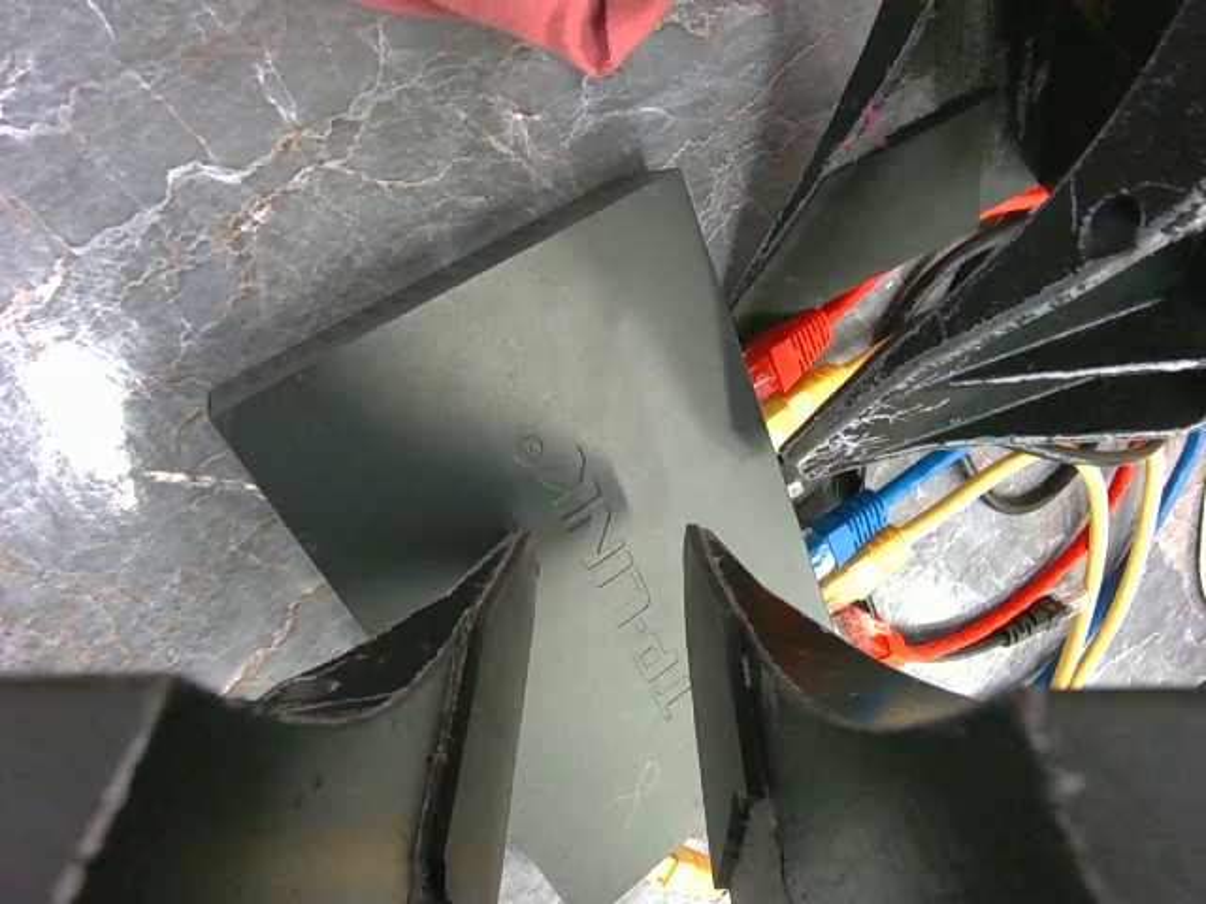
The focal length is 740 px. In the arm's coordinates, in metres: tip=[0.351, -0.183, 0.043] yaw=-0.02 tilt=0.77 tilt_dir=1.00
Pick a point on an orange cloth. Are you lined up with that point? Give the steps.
Orange cloth: pixel (592, 32)
Going straight down, the gripper lands at: (583, 530)
Gap right in the image ~ 0.003 m
Gap up in the image ~ 0.098 m
Image right, in the arm's axes = (cos(yaw), sin(yaw)) = (cos(-0.02), sin(-0.02)) = (1.000, -0.020)
Image up, in the arm's axes = (-sin(yaw), cos(yaw)) = (0.020, 1.000)
Move = gap right * image right + gap up * image up = 0.003 * (1.000, -0.020) + 0.098 * (0.020, 1.000) = (0.005, 0.098) m
Target = tip + move = (0.351, -0.183) + (0.005, 0.098) = (0.356, -0.085) m
Distance to move = sqrt(0.005**2 + 0.098**2) = 0.098 m
Lined up (within 0.02 m)? 0.098 >= 0.02, so no
